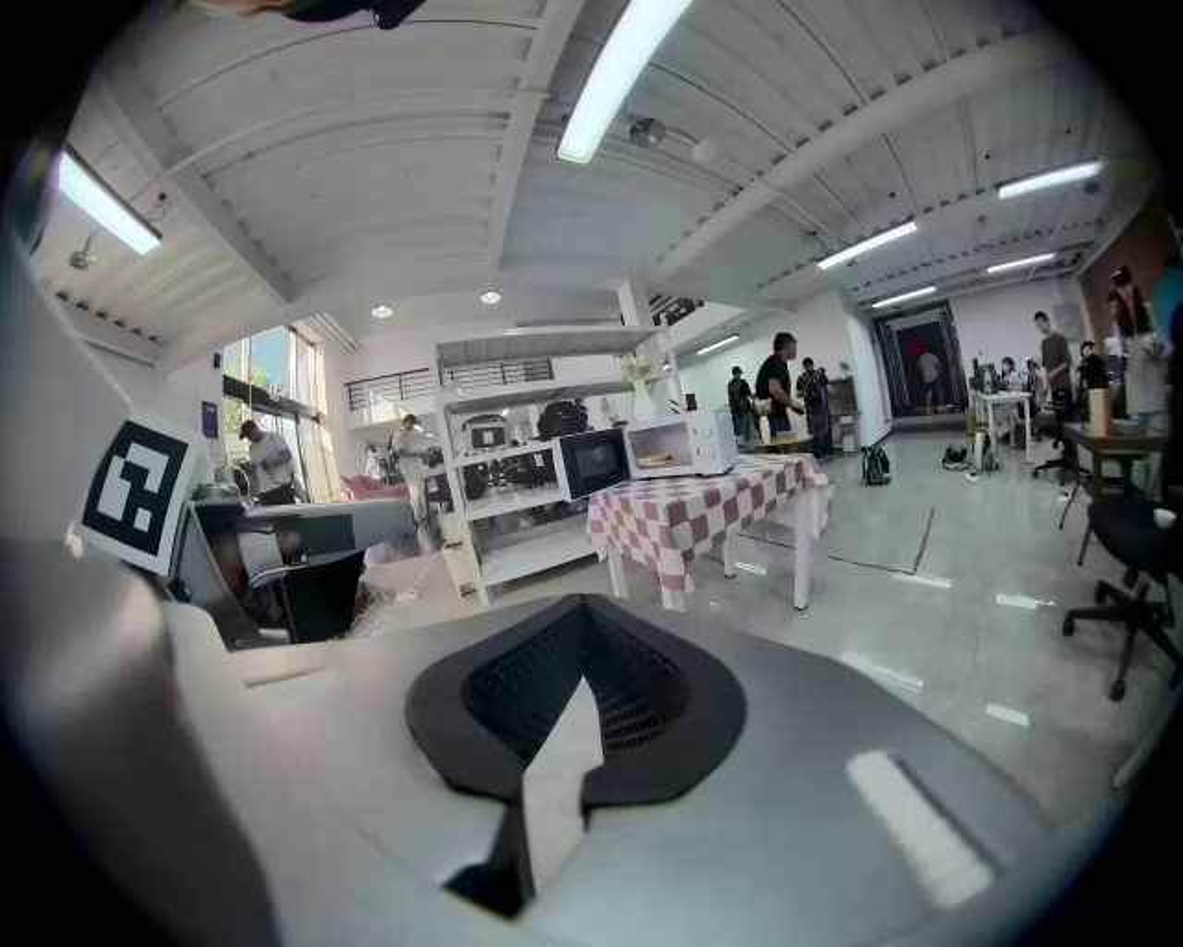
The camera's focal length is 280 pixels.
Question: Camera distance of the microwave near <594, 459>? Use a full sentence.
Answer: The distance between the lens and the microwave near <594, 459> is 1.112m.

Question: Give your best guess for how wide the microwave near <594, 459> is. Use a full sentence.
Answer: The true width of the microwave near <594, 459> is 0.234m.

